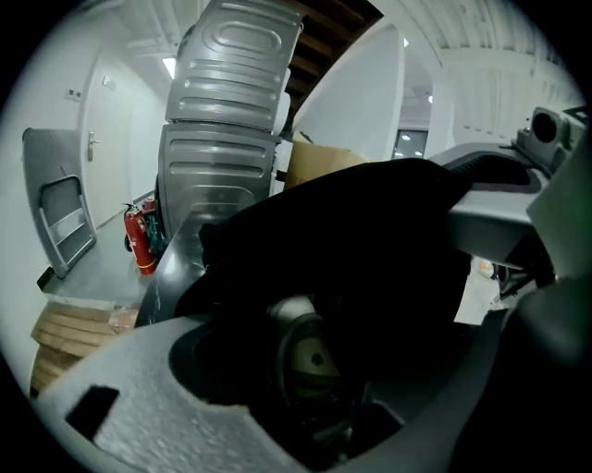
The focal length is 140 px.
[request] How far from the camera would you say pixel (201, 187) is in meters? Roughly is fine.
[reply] 0.53 m
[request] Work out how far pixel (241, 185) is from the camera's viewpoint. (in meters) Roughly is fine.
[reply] 0.61 m
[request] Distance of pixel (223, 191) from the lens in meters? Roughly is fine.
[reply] 0.58 m
